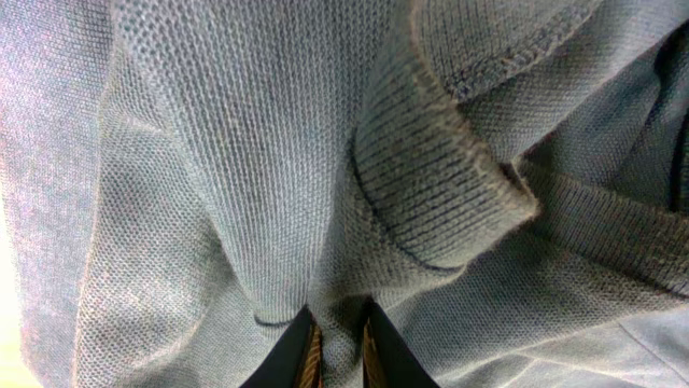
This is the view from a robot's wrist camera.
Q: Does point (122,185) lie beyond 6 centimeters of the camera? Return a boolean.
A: True
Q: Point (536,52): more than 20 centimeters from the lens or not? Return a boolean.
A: False
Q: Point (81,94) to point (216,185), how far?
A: 5.4 centimeters
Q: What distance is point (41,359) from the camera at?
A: 15.6 centimeters
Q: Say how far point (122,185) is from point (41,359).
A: 13.0 centimeters
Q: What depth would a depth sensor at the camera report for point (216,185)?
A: 7.4 centimeters
